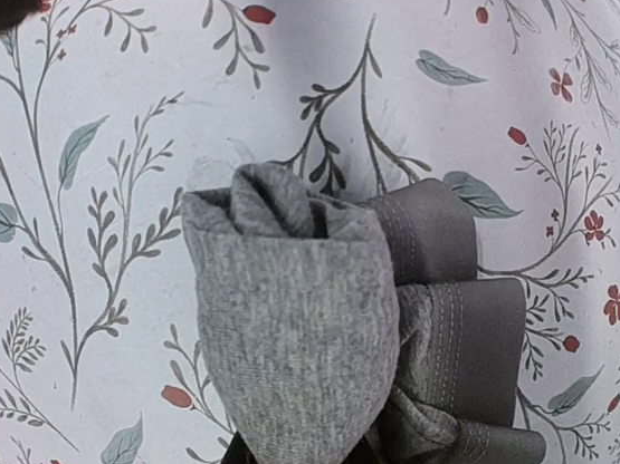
[request] Distance of point [257, 405] from the lens?
[reply] 64 millimetres.
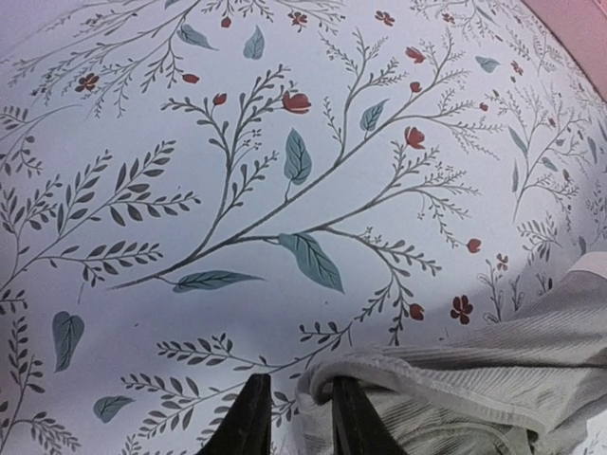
[request] Distance of point [258, 271] from the lens?
[reply] 148 millimetres.
